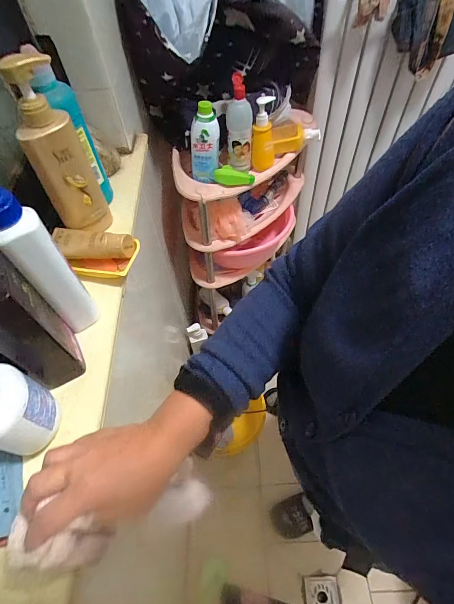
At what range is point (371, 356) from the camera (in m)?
0.243

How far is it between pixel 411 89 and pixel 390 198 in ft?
2.999

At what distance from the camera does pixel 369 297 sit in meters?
0.244

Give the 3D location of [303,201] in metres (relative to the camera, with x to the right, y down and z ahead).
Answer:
(0.271, -0.356, 1.199)

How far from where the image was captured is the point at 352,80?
2.835 feet

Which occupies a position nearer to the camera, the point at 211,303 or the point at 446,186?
the point at 446,186

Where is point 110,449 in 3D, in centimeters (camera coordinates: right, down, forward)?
(-10.7, 13.5, 30.9)

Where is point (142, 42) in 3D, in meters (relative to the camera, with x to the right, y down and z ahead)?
(-0.158, -0.483, 0.627)

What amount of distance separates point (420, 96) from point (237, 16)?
1.890ft

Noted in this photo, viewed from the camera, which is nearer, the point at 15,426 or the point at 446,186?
the point at 446,186

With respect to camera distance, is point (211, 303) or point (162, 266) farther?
point (211, 303)

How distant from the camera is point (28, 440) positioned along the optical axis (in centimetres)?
34.7

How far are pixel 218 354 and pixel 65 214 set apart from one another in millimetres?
343

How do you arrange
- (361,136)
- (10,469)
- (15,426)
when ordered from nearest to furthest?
(15,426) < (10,469) < (361,136)

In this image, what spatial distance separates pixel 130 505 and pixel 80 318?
239 millimetres

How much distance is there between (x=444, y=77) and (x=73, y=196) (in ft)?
3.202

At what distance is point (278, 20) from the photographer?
0.646 meters

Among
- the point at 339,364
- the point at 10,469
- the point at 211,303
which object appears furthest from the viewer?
the point at 211,303

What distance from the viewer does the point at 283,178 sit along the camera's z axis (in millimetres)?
1044

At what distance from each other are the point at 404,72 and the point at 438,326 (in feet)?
3.112

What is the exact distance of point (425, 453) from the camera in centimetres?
21.5

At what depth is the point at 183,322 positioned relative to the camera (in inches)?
50.21

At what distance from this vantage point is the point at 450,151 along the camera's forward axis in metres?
0.202
